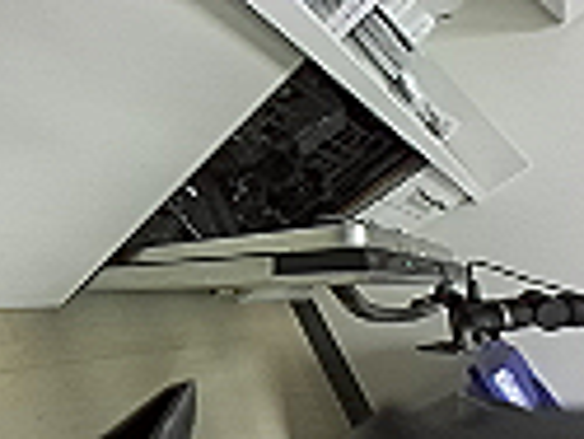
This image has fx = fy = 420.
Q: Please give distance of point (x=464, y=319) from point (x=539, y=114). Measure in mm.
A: Roughly 1052 millimetres.
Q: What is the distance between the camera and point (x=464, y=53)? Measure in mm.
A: Roughly 1706 millimetres.
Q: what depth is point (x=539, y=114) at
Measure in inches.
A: Roughly 62.4 inches.
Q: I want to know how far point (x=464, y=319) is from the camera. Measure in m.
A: Roughly 0.874 metres.
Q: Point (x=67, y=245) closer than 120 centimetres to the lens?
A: Yep.
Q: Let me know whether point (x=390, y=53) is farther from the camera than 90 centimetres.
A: Yep.
